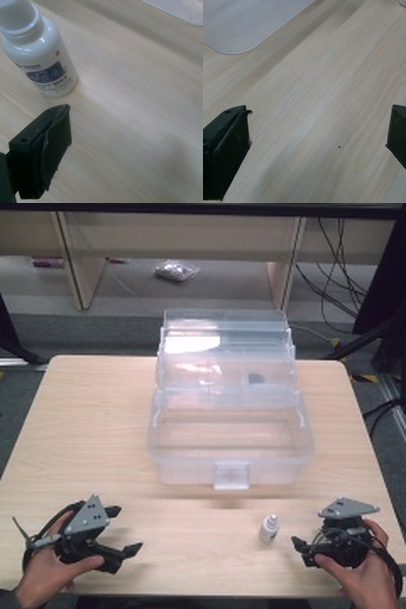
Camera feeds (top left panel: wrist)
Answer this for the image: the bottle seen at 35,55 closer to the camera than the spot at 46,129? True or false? False
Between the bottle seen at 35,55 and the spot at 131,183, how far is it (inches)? 3.6 inches
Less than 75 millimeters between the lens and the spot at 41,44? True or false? False
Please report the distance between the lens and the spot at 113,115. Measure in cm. 13.2 centimeters
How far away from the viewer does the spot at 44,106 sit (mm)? 141 millimeters
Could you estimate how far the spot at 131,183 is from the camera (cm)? 11.4 centimeters
